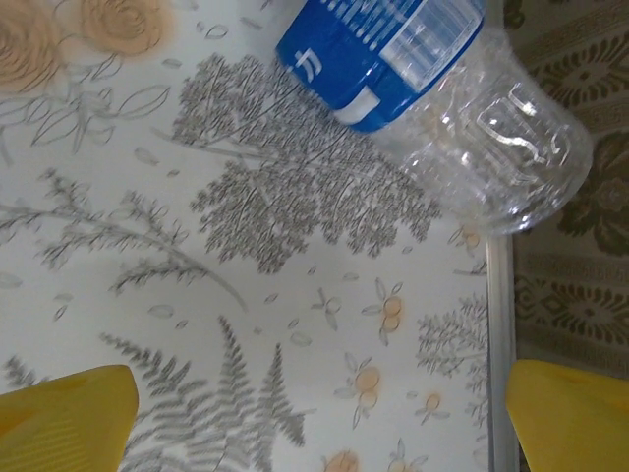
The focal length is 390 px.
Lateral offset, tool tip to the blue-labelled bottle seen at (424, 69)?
right 33 millimeters
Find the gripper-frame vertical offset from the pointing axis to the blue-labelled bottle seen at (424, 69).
up 68 millimeters
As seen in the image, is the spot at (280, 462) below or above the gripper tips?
below
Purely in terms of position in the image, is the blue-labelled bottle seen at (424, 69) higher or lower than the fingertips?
higher
